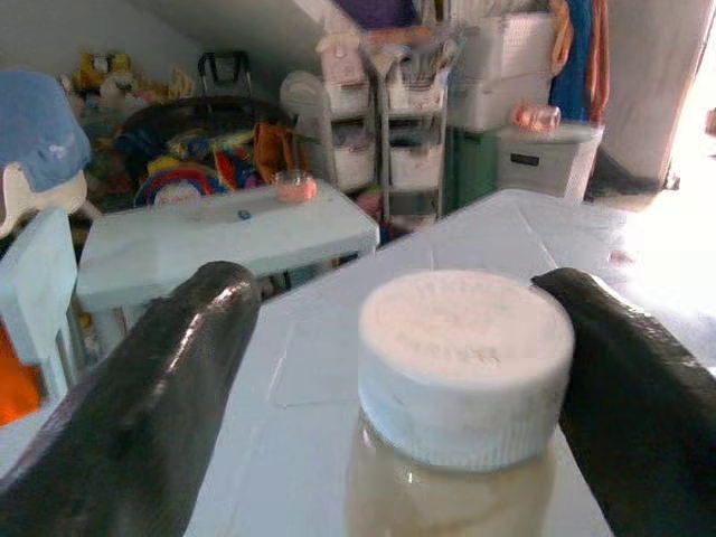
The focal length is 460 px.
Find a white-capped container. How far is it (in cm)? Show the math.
Location: (465, 355)
Opposite edges: (362, 353), (565, 387)
Apparent span = sqrt((565 - 362)^2 + (387 - 353)^2) = 206 px
True span: about 3.4 cm
Depth = focal length * true span / apparent span = 460 * 3.4 / 206 = 7.6 cm
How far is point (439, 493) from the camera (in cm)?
7.9
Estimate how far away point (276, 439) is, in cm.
24.4
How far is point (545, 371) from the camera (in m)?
0.070
